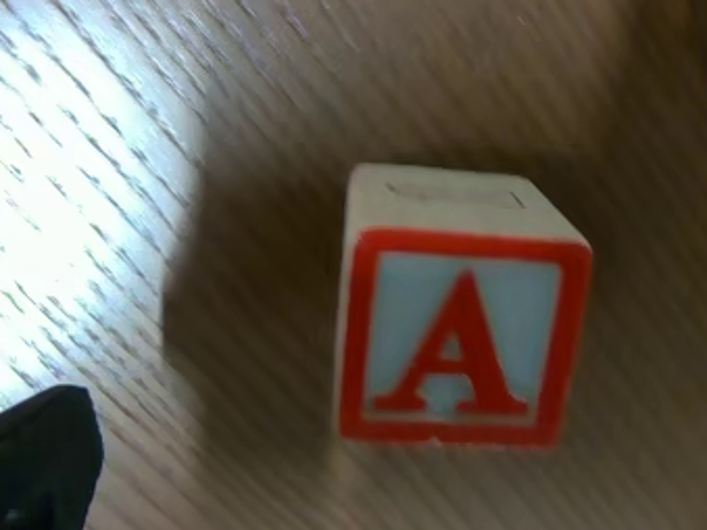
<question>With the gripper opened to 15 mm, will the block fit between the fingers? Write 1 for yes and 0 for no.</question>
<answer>0</answer>
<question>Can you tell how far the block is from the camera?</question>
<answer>~82 mm</answer>
